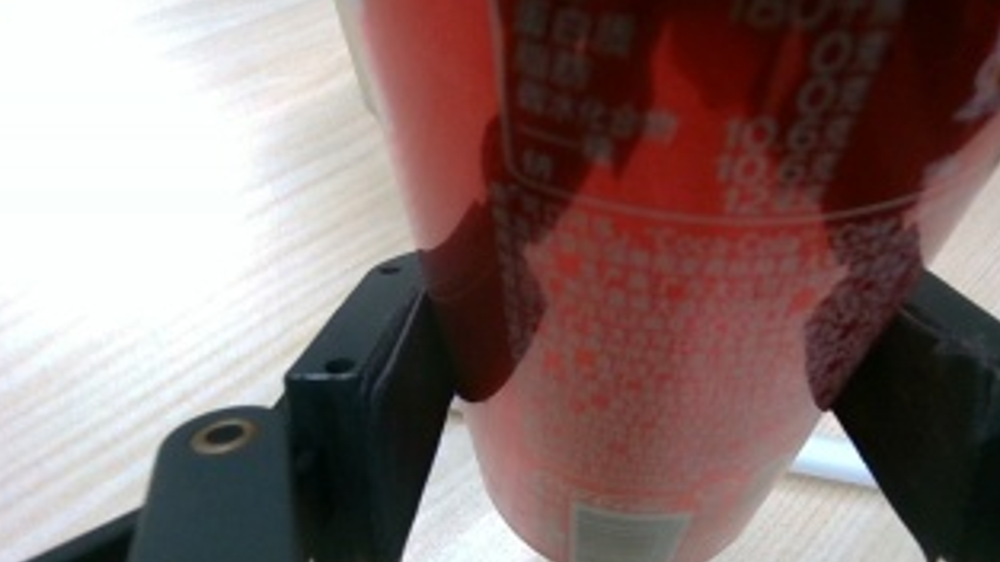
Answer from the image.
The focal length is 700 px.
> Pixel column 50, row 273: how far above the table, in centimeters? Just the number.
0.0
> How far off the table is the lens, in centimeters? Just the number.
19.3
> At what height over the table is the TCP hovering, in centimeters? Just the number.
10.2
